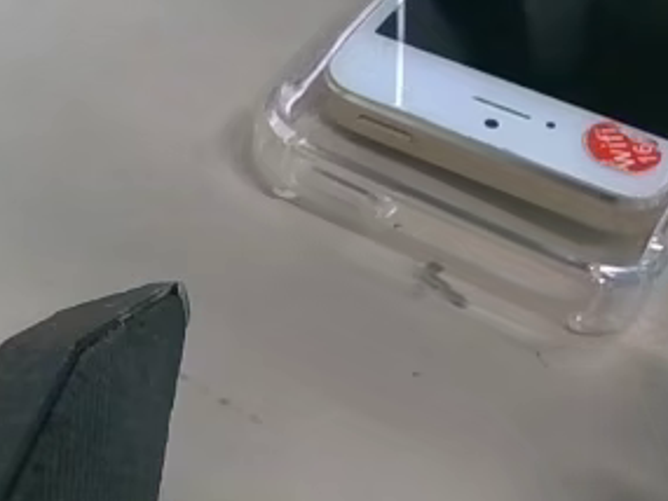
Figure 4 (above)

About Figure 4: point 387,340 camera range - 118 mm
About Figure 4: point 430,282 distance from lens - 128 mm
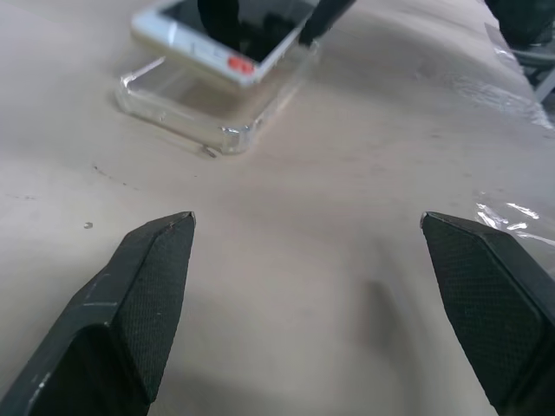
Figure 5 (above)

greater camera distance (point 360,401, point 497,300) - point 360,401
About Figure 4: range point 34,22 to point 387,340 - 83 mm
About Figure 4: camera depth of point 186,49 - 156 mm
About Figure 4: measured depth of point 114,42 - 154 mm
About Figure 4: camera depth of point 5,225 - 124 mm
